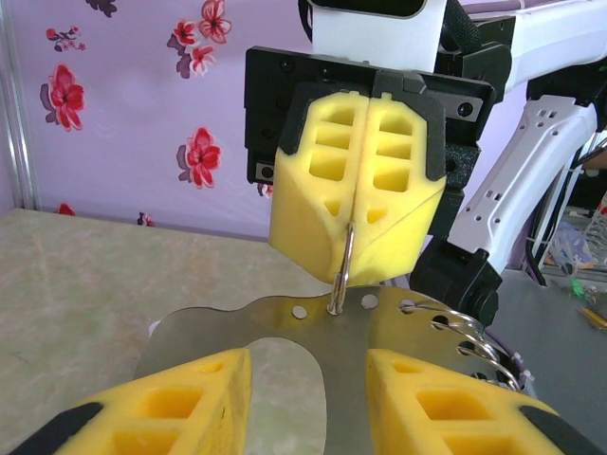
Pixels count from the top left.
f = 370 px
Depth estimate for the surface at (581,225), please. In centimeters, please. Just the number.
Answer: 72.4
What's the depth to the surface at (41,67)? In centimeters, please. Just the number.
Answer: 68.5
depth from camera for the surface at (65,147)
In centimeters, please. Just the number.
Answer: 73.8
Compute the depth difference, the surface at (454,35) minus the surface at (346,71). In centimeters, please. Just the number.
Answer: 8.6
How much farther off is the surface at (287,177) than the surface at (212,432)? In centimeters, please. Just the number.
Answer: 4.4
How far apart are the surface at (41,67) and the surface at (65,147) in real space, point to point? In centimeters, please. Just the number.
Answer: 14.7
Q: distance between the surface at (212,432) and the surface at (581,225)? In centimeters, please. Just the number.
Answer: 86.8
